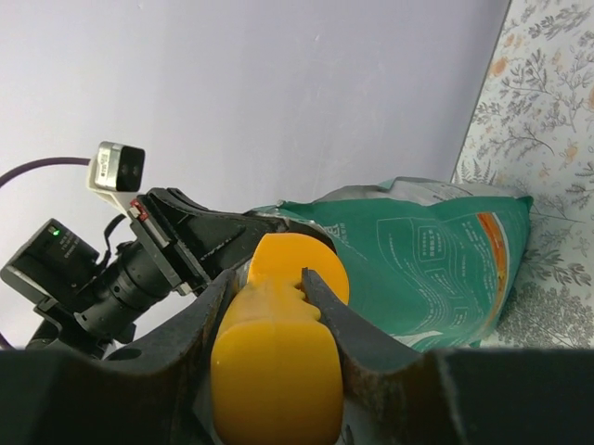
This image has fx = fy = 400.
**Question:** If I'm looking through this camera, how far away is the surface at (x=589, y=246) (metres)?
**Answer:** Relative to the camera, the surface at (x=589, y=246) sits at a depth of 0.419 m.

**Question:** If I'm looking through this camera, how far away is the surface at (x=4, y=273) (metres)?
**Answer:** Relative to the camera, the surface at (x=4, y=273) sits at a depth of 0.333 m.

**Question:** If I'm looking through this camera, how far away is the surface at (x=419, y=81) (metres)?
**Answer:** Relative to the camera, the surface at (x=419, y=81) sits at a depth of 0.749 m.

